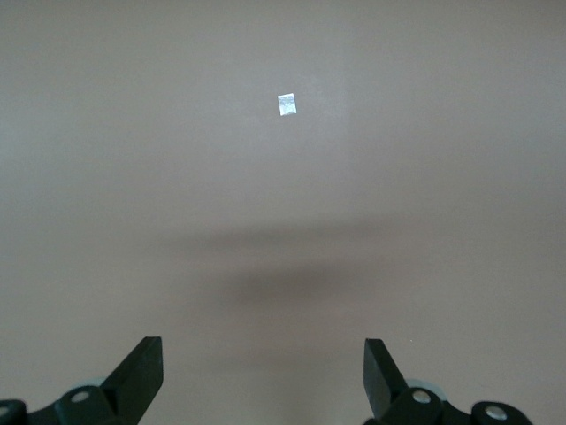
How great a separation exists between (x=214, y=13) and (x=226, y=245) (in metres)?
0.347

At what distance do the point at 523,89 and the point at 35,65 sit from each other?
732mm

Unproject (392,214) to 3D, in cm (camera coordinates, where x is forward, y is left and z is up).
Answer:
(54.6, -17.0, 0.3)

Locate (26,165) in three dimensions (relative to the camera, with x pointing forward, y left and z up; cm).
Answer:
(53.1, 40.5, 8.0)

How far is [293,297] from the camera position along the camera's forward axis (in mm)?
570

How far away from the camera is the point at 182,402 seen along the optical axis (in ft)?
1.981

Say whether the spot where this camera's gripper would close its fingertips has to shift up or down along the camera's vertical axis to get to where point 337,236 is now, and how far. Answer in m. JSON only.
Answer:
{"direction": "up", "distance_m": 0.029}

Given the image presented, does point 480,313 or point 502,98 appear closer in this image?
point 502,98

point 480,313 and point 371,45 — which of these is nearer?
point 371,45

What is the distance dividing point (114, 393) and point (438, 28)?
1.908 ft

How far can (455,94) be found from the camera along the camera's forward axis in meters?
0.514

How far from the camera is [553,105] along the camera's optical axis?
517mm

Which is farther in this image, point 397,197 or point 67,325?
point 67,325

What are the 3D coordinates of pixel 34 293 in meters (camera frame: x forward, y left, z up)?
(0.568, 0.421, -0.129)

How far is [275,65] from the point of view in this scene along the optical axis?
507 mm

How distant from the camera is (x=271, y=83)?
51.1 centimetres

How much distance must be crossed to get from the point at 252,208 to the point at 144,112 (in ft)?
0.720

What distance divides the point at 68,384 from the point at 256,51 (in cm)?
64.3

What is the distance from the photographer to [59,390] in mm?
599

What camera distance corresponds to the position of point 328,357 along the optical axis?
589mm

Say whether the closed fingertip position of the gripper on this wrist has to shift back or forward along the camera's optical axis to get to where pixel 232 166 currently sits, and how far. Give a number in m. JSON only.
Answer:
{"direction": "forward", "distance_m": 0.368}

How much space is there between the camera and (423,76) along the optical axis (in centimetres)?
51.0

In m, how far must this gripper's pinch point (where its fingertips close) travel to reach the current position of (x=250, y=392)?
0.505

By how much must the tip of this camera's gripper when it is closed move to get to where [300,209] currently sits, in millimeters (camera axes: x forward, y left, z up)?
(380, -33, 73)

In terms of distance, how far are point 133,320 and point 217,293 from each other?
152 millimetres
